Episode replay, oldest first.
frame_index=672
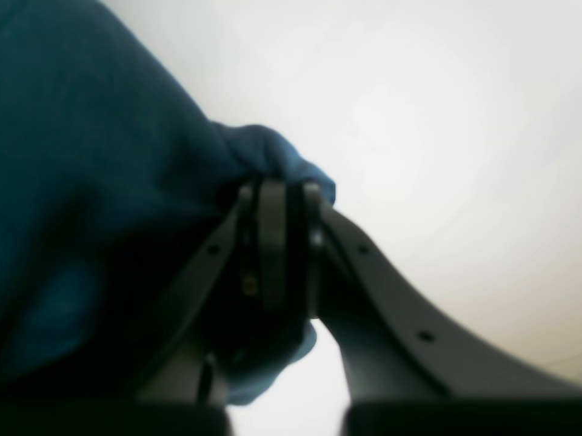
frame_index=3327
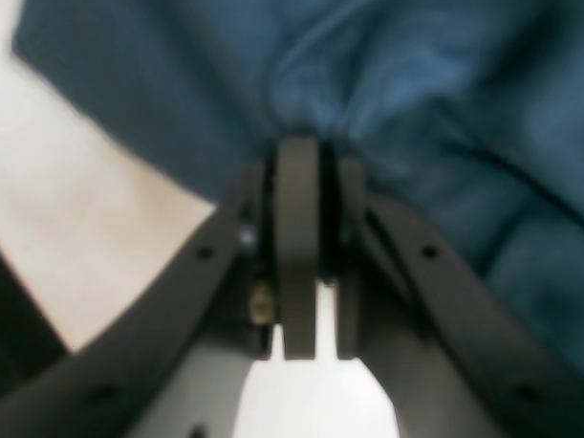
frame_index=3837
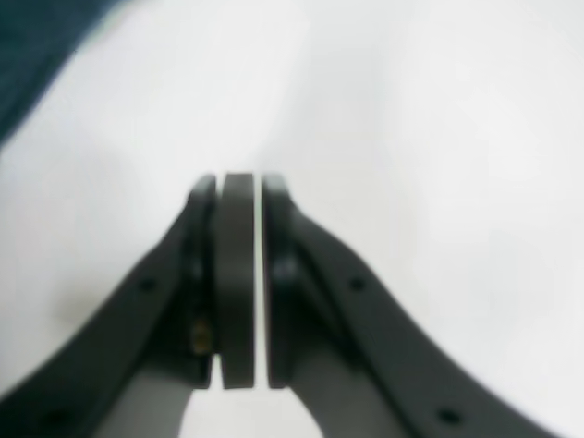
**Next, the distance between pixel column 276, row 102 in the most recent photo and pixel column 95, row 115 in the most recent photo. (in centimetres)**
roughly 8.1 cm

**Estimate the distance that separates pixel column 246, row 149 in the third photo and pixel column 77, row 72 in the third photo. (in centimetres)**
Around 8.6 cm.

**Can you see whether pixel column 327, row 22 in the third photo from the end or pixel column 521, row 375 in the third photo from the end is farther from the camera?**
Pixel column 327, row 22 in the third photo from the end.

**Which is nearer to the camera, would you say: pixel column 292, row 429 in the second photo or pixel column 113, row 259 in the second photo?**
Pixel column 292, row 429 in the second photo is closest.

